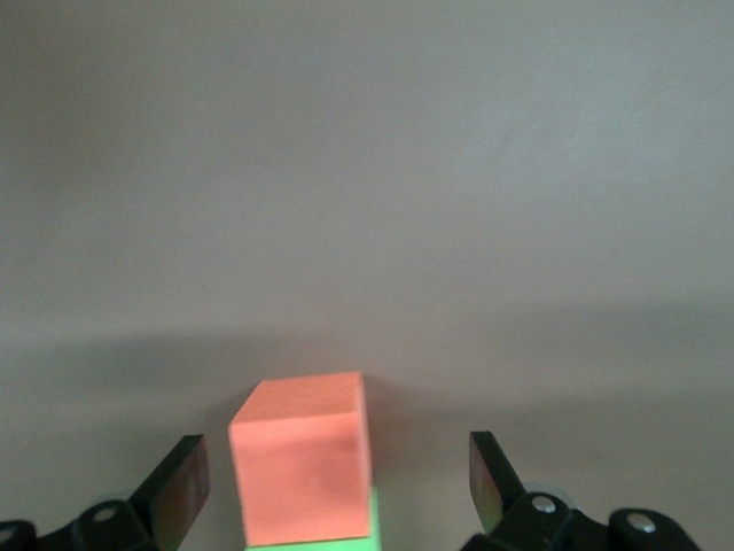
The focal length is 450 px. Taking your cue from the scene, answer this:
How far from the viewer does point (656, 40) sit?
0.796ft

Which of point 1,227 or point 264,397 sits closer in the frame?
point 264,397

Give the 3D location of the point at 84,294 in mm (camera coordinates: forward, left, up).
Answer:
(259, 168, -10)

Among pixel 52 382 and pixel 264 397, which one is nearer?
pixel 264 397

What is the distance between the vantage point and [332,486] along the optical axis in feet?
0.646

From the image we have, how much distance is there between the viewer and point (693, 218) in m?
0.251

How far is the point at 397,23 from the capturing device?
243mm

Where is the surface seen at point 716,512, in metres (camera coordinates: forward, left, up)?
(0.264, -0.208, -0.141)

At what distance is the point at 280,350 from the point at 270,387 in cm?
2.3

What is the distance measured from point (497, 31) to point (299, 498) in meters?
0.260

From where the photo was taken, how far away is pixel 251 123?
0.248 meters

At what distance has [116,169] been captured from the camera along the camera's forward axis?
252mm

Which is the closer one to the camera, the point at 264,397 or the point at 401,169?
the point at 264,397

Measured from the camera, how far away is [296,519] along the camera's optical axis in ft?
0.649

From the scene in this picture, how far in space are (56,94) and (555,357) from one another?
0.324 m

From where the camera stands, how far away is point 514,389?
0.261 metres

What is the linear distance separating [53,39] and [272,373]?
225 mm

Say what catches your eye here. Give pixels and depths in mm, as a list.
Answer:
- orange block (301, 471): 197 mm
